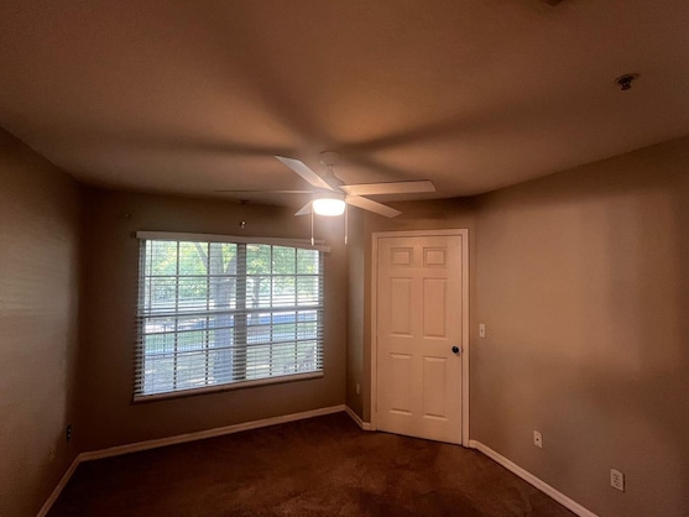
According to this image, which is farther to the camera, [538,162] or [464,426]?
[464,426]

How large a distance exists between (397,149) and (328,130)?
472 mm

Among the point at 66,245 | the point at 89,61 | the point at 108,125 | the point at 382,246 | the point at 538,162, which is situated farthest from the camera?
the point at 382,246

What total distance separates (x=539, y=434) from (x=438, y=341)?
117 centimetres

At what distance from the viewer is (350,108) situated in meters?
1.59

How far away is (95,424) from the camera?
132 inches

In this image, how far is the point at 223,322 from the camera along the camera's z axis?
12.6 ft

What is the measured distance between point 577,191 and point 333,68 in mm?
2078

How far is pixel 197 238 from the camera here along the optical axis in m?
3.67

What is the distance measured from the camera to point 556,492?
2522 millimetres

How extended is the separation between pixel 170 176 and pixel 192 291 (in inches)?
52.0

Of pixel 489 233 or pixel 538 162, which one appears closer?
pixel 538 162

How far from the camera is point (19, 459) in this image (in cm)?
222

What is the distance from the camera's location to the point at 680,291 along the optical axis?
1855 millimetres

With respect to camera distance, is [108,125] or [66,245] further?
[66,245]

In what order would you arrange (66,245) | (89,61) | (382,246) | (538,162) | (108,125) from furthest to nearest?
1. (382,246)
2. (66,245)
3. (538,162)
4. (108,125)
5. (89,61)

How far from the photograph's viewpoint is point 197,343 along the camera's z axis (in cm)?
372

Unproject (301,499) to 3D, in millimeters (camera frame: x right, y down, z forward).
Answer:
(-319, 1826, 2645)

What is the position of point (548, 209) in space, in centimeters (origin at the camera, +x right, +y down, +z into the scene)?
(161, -38, 264)

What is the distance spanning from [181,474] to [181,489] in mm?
234

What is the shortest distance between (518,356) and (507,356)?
126 millimetres

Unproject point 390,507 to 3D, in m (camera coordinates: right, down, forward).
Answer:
(0.34, 1.81, 2.50)

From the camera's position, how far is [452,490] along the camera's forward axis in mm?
2674
